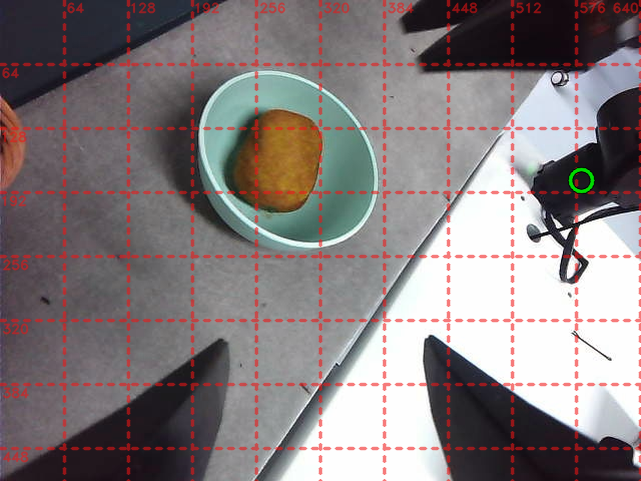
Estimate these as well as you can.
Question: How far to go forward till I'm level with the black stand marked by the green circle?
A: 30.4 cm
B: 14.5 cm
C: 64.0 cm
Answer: A

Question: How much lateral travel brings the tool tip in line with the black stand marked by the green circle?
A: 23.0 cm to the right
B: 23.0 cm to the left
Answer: A

